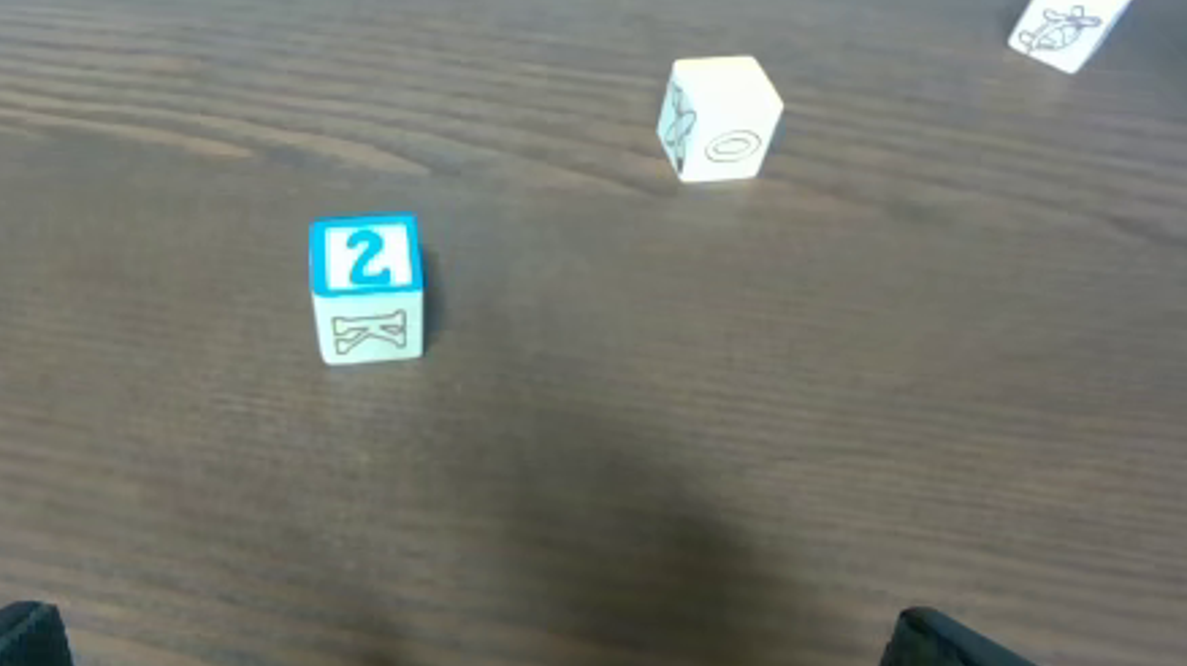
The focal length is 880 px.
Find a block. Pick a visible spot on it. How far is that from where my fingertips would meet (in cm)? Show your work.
Where the fingertips would meet: pixel (459, 654), depth ≈ 9.5 cm
Block: pixel (367, 269), depth ≈ 23.7 cm
Ahead = object depth - fingertip depth = 23.7 - 9.5 = 14.2 cm
Right of the fingertips ≈ -2.6 cm
Down from the fingertips ≈ -5.3 cm
Distance = sqrt(ahead^2 + right^2 + down^2) = sqrt(14.2^2 + (-2.6)^2 + (-5.3)^2) = 15.4 cm
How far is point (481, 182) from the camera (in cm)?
30.6
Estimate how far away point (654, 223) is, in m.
0.297
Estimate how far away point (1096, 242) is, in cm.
29.9
